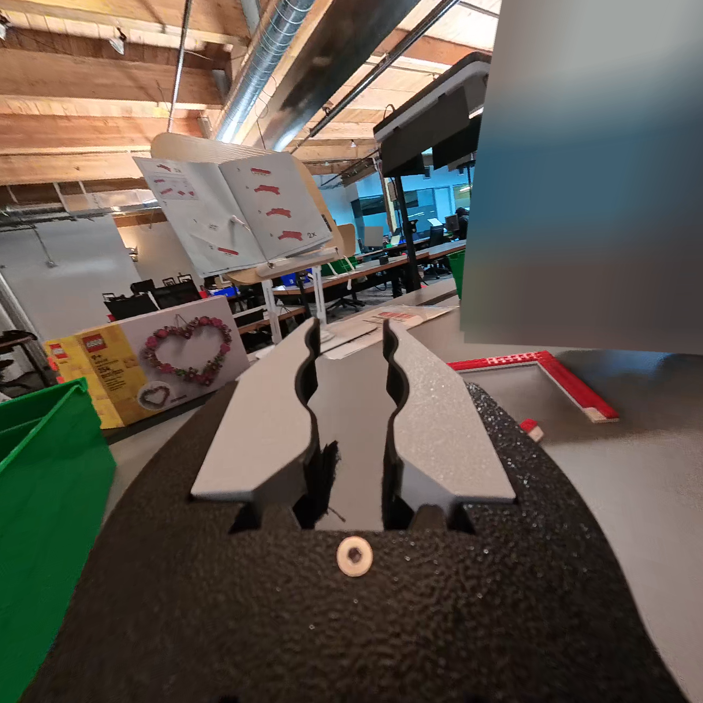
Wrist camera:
Q: What depth does the camera see the gray counter at pixel (608, 475) at? I need it in meters.
A: 0.180
Q: Which of the point at (49, 634) and the point at (437, 339) is at the front, depth-wise?
A: point at (49, 634)
Q: For this image, determine the depth of the point at (242, 387). I need it in meters.
A: 0.091
Q: Does the gap between the lens and the point at (634, 495) exceed 0.4 metres? Reply YES or NO.
A: NO.
